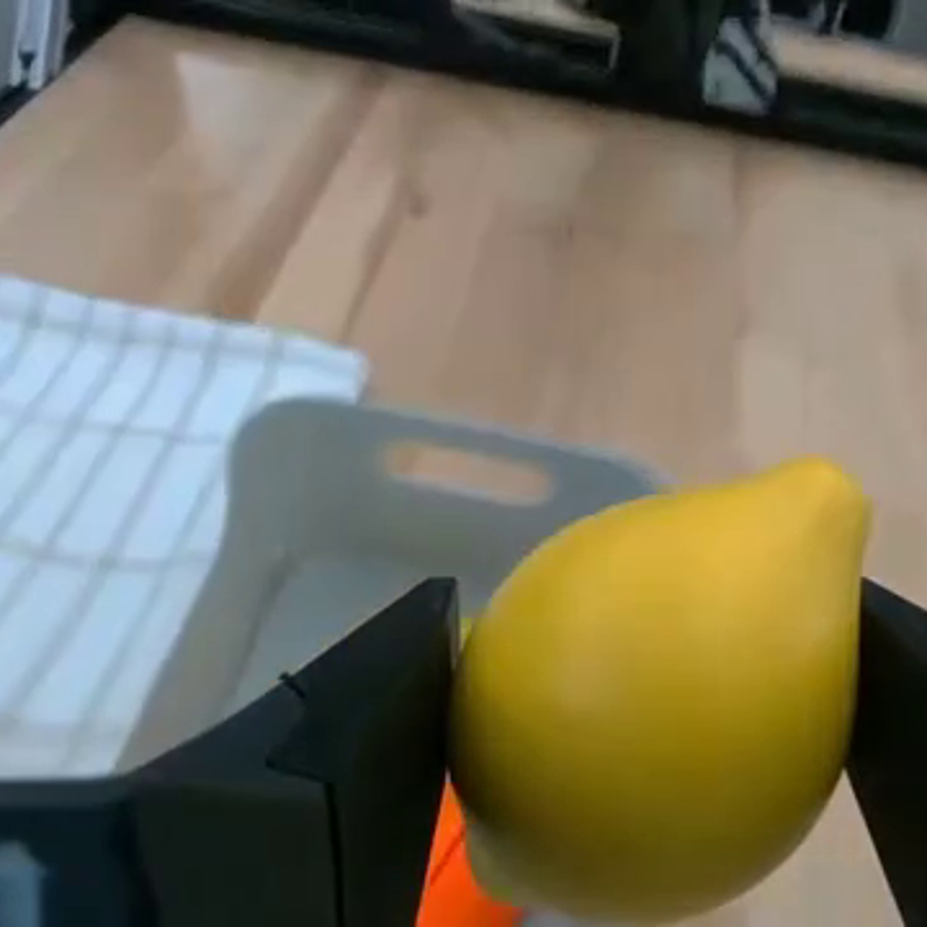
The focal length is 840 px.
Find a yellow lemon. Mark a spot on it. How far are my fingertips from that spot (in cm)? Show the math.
Where the fingertips would meet: pixel (639, 616), depth ≈ 10.9 cm
Yellow lemon: pixel (660, 665), depth ≈ 7.3 cm
Ahead = object depth - fingertip depth = 7.3 - 10.9 = -3.6 cm
Right of the fingertips ≈ -0.2 cm
Down from the fingertips ≈ -0.2 cm
Straight-line distance = sqrt(ahead^2 + right^2 + down^2) = sqrt((-3.6)^2 + (-0.2)^2 + (-0.2)^2) = 3.6 cm
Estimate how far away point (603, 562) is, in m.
0.08
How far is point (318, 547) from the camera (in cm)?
29.4
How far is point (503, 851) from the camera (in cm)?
8.0
